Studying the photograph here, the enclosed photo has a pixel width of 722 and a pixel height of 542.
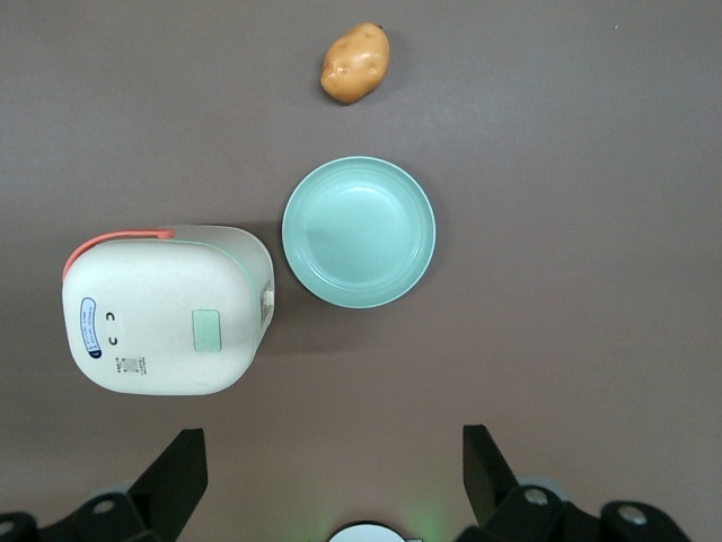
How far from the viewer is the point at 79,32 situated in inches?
20.82

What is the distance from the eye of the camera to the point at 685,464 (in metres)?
0.69

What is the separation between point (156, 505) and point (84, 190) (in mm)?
593

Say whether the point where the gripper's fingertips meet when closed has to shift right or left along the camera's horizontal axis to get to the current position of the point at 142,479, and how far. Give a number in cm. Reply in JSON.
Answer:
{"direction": "left", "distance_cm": 4.5}

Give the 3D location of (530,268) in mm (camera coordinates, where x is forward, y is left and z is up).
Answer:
(606, -230, 5)

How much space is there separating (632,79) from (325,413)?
0.62 m

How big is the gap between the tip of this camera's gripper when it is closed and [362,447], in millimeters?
565

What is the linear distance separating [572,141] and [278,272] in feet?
1.41

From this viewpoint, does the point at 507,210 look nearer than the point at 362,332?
Yes

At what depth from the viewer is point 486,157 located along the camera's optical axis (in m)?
0.57

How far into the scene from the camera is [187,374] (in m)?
0.44

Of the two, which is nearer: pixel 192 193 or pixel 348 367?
pixel 192 193

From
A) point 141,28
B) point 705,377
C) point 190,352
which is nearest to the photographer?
point 190,352

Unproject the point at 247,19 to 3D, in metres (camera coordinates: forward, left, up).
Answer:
(0.527, 0.145, 0.308)

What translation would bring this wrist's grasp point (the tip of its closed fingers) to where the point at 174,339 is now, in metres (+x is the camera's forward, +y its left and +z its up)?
(0.273, 0.180, -0.013)

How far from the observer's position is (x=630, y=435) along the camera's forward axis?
67.3cm

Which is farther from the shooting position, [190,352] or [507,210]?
[507,210]

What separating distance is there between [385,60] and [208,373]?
395mm

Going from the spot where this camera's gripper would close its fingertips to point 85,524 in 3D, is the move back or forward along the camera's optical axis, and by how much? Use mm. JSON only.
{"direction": "back", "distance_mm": 67}

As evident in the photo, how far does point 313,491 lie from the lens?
2.279ft

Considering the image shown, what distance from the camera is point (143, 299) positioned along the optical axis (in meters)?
0.42

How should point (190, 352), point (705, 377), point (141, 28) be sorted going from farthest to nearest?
point (705, 377), point (141, 28), point (190, 352)

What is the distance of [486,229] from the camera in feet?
1.94

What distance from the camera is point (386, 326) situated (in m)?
0.63

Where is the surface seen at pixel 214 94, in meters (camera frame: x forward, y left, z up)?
(0.547, 0.191, 0.225)

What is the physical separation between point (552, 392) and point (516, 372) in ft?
0.22

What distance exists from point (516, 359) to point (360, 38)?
0.48 metres
